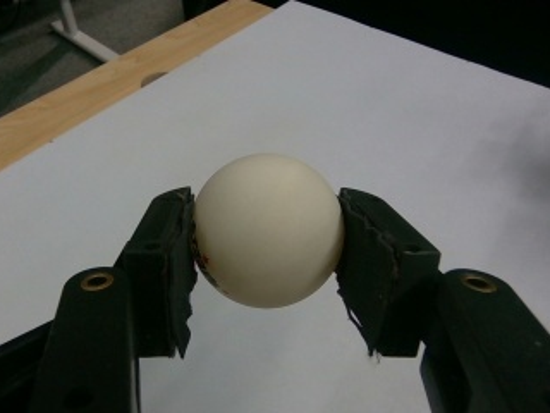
### narrower than 16 mm, the white ball?
no

### How far away does the white ball sit from the point where this was shot (millimeters)? Number only.
89

